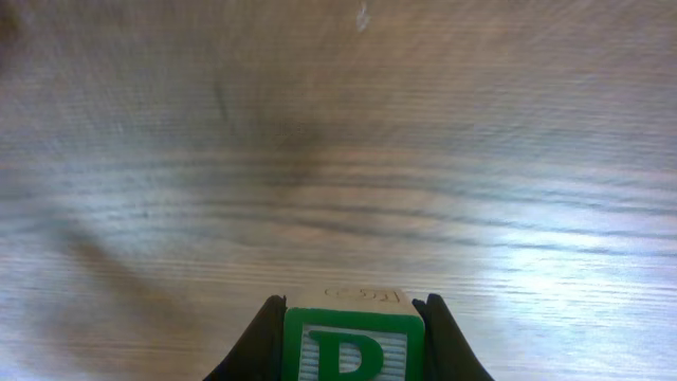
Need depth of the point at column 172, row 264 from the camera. 14.9 cm
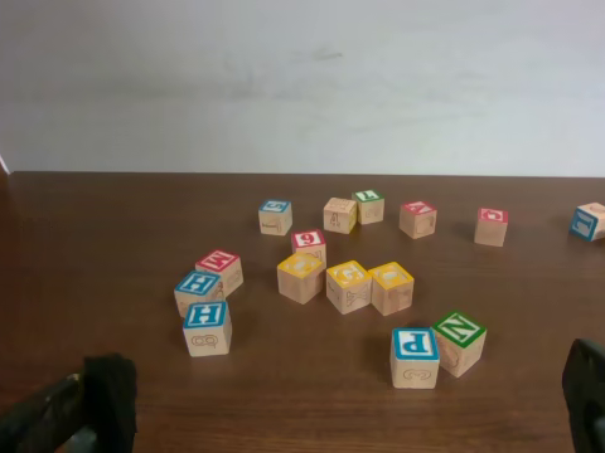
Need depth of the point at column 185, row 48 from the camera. 56.3 cm
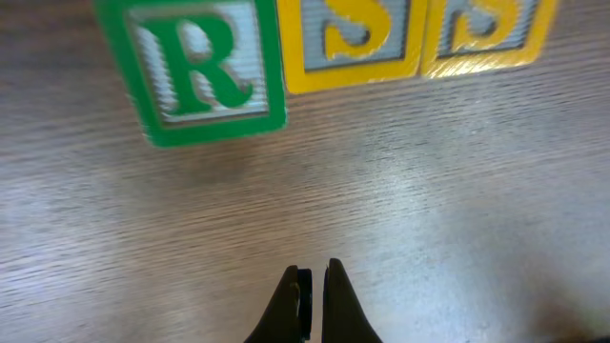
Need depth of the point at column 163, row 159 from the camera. 10.1 cm
